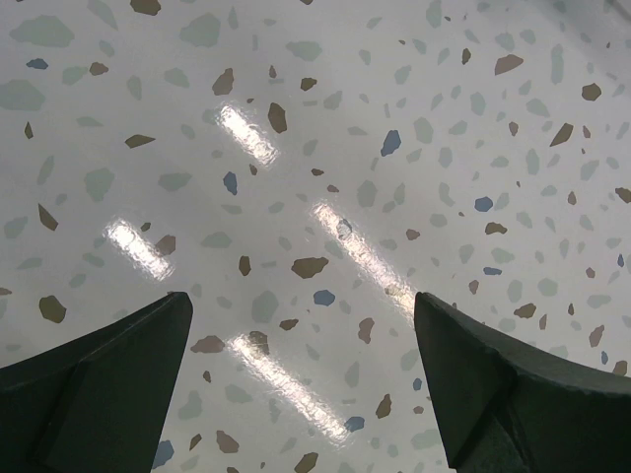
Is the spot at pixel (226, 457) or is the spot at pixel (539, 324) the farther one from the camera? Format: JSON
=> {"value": "spot at pixel (539, 324)"}
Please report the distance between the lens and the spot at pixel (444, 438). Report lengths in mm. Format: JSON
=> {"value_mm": 116}
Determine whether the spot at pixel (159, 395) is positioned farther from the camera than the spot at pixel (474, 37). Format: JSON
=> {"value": false}
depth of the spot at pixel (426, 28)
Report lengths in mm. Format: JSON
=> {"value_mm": 286}
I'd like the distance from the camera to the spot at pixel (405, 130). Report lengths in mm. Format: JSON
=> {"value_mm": 286}
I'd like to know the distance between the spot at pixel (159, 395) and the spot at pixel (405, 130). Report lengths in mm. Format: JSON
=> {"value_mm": 240}
